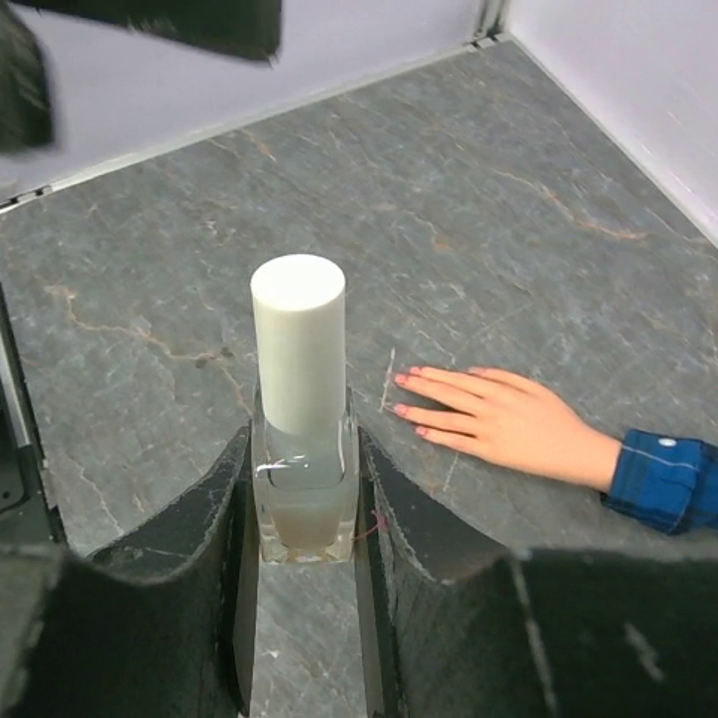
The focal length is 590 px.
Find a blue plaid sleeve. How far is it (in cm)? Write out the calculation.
Position in the image: (675, 485)
Edges: (698, 527), (711, 446)
Size in the image = √((711 - 698)² + (527 - 446)²) = 82 px
Physical size ≈ 6.6 cm
Distance from the camera = focal length × physical size / size in the image = 590 × 6.6 / 82 = 47.5 cm
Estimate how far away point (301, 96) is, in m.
0.76
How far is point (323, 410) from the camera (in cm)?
10.9
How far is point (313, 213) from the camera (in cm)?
64.0
